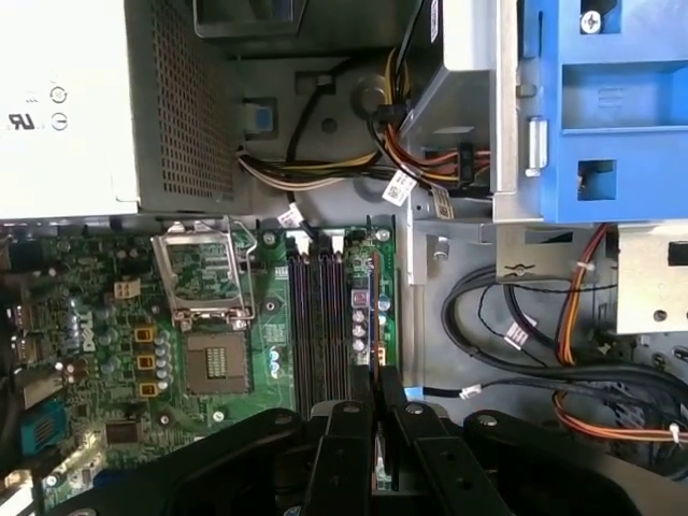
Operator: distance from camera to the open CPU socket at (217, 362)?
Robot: 11.0 in
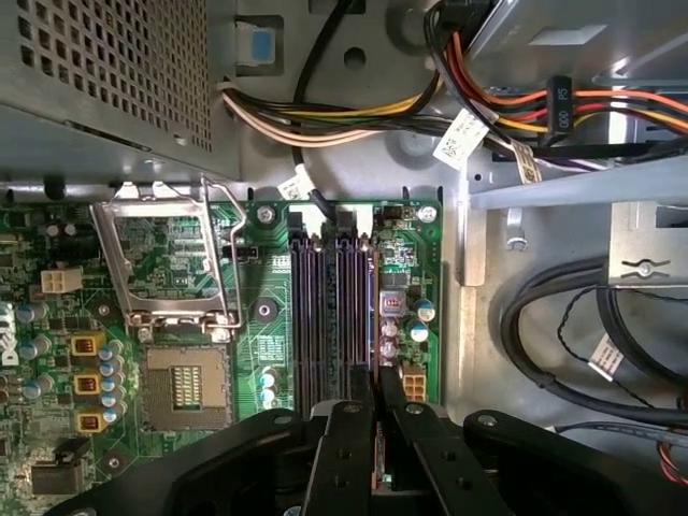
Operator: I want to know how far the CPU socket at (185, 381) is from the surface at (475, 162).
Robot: 6.6 in
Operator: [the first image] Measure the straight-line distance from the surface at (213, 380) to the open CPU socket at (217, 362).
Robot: 0.5 in
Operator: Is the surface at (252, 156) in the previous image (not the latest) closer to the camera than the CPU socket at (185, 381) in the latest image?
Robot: no
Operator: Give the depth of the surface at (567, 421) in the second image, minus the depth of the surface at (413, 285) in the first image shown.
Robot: -2.8 in
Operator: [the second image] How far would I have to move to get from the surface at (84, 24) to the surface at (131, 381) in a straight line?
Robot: 6.4 in
